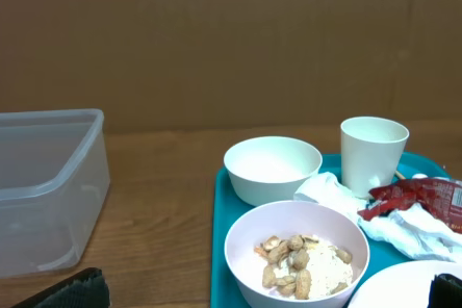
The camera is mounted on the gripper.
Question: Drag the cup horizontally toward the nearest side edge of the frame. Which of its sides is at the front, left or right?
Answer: right

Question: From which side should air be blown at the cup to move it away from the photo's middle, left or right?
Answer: left

